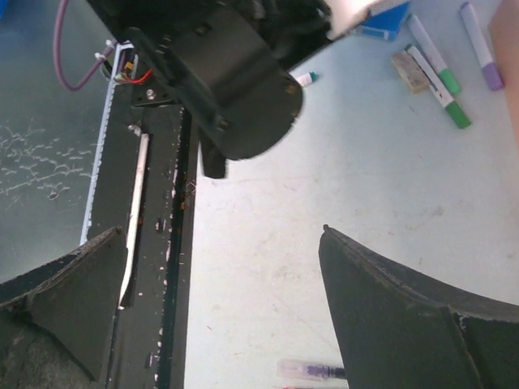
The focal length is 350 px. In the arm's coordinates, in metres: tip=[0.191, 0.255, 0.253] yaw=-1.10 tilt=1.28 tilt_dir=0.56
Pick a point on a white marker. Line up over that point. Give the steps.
White marker: pixel (489, 68)
Spot straight below the gripper: (286, 292)
Offset right in the picture ≈ 0.239 m
Offset up in the picture ≈ 0.231 m
Picture right, in the arm's axes = (cos(yaw), sin(yaw)) = (cos(-1.10), sin(-1.10)) = (0.454, -0.891)
Picture up, in the arm's axes = (-sin(yaw), cos(yaw)) = (0.891, 0.454)
Move = offset right × picture right + offset up × picture up = 0.239 × (0.454, -0.891) + 0.231 × (0.891, 0.454) = (0.314, -0.108) m
New position = tip + move = (0.191, 0.255) + (0.314, -0.108) = (0.505, 0.147) m
Distance to move = √(0.314² + (-0.108)²) = 0.332 m
Lined up to begin with (within 0.02 m)? 0.332 ≥ 0.02, so no
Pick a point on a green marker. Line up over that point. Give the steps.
Green marker: pixel (451, 105)
Spot straight below the gripper: (286, 292)
Offset right in the picture ≈ 0.192 m
Offset up in the picture ≈ 0.190 m
Picture right, in the arm's axes = (cos(yaw), sin(yaw)) = (cos(-1.10), sin(-1.10)) = (0.454, -0.891)
Picture up, in the arm's axes = (-sin(yaw), cos(yaw)) = (0.891, 0.454)
Move = offset right × picture right + offset up × picture up = 0.192 × (0.454, -0.891) + 0.190 × (0.891, 0.454) = (0.256, -0.085) m
New position = tip + move = (0.191, 0.255) + (0.256, -0.085) = (0.447, 0.170) m
Distance to move = √(0.256² + (-0.085)²) = 0.270 m
Lined up to begin with (within 0.02 m)? 0.270 ≥ 0.02, so no
